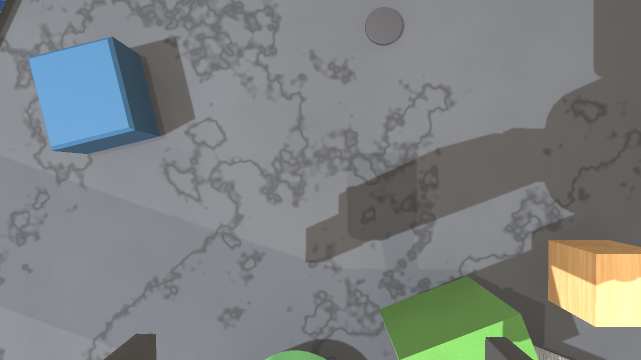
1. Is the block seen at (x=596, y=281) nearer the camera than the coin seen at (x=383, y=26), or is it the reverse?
the block
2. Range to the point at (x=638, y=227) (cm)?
17.0 centimeters
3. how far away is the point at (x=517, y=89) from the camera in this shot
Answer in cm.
16.9 centimeters
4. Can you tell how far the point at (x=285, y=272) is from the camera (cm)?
17.2 centimeters
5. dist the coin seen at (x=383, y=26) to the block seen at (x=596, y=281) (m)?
0.145 meters
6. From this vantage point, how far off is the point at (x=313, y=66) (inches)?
6.7 inches
